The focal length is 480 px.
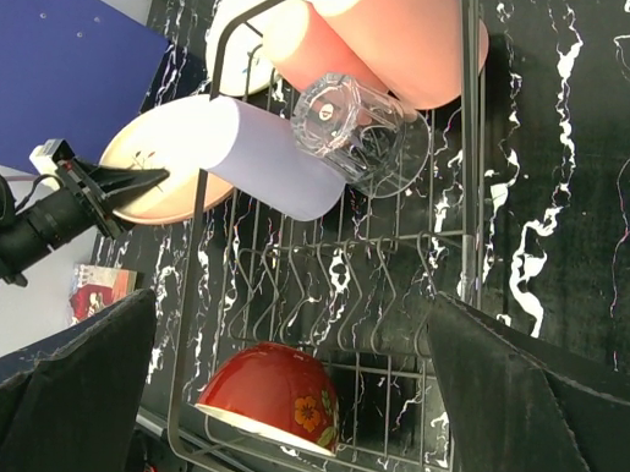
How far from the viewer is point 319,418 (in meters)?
0.339

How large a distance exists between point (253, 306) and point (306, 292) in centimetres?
7.5

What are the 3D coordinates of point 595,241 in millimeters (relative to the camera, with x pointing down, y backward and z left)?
(4, -328, -188)

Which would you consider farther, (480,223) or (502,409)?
(480,223)

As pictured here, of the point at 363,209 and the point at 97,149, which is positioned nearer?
the point at 363,209

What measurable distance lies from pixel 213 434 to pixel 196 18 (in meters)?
0.611

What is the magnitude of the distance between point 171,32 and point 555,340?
2.418 ft

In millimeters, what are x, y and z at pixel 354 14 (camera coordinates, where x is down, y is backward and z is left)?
(-144, -312, -25)

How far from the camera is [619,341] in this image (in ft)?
1.007

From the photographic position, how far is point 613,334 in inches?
12.21

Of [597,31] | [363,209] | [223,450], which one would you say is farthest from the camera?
[223,450]

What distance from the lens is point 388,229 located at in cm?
43.5

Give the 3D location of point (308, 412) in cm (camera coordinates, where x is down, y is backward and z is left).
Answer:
(12.4, -33.4, 0.5)

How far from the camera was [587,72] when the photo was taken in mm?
356

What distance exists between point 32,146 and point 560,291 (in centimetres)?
72.4

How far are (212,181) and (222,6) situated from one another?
0.326 m

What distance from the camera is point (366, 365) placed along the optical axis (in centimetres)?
41.9

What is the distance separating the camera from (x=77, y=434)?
3.73 inches

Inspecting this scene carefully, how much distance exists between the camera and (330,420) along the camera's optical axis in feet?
1.146

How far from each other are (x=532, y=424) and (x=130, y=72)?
813 millimetres

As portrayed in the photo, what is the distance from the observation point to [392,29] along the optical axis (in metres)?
0.323

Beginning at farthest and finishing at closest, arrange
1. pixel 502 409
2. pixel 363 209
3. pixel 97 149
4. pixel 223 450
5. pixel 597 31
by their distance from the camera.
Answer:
pixel 97 149, pixel 223 450, pixel 363 209, pixel 597 31, pixel 502 409

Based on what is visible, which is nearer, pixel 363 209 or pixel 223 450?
pixel 363 209
